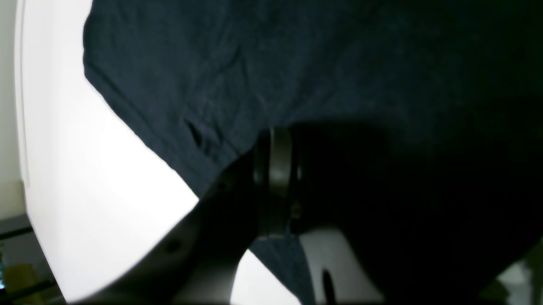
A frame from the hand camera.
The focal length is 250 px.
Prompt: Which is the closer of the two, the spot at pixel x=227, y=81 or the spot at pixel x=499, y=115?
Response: That would be the spot at pixel x=499, y=115.

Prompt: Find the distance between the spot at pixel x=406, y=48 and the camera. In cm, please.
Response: Somewhere near 9.9 cm.

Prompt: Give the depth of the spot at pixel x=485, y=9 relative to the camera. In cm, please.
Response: Maybe 8.3 cm.

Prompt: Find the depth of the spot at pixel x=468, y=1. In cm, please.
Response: Roughly 8.5 cm.

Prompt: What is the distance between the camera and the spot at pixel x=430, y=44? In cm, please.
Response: Its depth is about 9.4 cm.

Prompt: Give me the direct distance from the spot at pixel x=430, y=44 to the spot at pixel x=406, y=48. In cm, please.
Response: Around 0.9 cm.

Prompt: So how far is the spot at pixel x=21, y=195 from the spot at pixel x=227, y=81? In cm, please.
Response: approx 76.4 cm

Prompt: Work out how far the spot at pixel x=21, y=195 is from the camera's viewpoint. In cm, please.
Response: Roughly 62.1 cm.

